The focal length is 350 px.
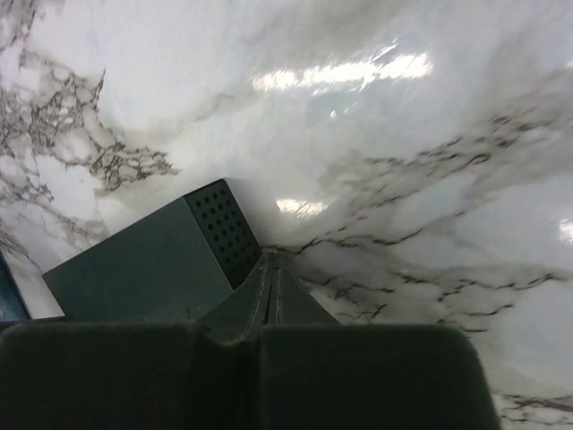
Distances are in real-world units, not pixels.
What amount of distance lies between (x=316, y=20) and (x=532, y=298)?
0.110m

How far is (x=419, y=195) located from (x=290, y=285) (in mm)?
50

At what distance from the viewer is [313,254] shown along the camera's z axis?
0.468 feet

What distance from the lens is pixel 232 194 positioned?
0.150 meters

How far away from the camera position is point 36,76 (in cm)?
19.0

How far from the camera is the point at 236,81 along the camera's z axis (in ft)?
0.430

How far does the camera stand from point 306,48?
0.374 ft

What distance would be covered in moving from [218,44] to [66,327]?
4.76 inches

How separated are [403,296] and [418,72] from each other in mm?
77

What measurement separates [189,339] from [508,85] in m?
0.100

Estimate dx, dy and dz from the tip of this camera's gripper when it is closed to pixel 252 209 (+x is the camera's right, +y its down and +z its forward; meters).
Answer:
(-0.010, -0.023, 0.001)

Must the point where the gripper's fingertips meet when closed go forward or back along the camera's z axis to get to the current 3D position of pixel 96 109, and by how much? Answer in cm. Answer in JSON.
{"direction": "forward", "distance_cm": 2.7}

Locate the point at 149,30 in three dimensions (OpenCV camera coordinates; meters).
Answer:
(-0.057, -0.076, 0.142)

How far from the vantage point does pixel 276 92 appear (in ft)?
0.410

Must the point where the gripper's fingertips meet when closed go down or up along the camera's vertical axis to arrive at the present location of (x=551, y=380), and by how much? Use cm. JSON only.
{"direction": "down", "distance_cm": 3.4}

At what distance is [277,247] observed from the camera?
15.1cm

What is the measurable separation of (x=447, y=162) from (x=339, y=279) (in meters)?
0.061

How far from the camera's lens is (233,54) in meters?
0.128

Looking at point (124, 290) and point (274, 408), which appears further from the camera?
point (124, 290)

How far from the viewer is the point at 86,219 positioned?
0.218 meters

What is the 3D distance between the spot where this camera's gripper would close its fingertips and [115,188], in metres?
0.105

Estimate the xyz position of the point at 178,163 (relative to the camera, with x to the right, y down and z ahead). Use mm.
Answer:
(-51, -24, 161)

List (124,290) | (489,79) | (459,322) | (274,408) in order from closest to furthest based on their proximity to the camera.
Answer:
(274,408) → (489,79) → (459,322) → (124,290)

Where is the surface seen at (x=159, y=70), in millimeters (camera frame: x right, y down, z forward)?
(-54, -62, 147)

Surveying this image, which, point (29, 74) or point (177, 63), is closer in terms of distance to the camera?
point (177, 63)

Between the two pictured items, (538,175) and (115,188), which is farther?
(115,188)

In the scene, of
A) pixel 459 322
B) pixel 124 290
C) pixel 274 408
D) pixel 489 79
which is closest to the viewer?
pixel 274 408
